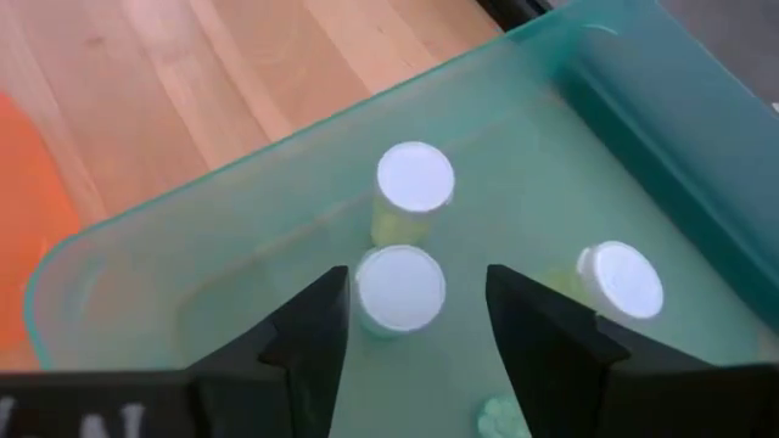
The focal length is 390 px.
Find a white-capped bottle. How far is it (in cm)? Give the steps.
Position in the image: (401, 288)
Edge pixels: (400, 246), (400, 333)
Span in pixels = 333 - 246 = 87 px
Physical span ≈ 2.5 cm
Depth = focal length · physical span / span in pixels = 390 · 2.5 / 87 = 11.2 cm
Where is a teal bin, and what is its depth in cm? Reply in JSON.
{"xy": [633, 135], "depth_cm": 20.1}
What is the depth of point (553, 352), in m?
0.077
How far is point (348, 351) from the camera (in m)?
0.166
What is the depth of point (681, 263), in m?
0.194
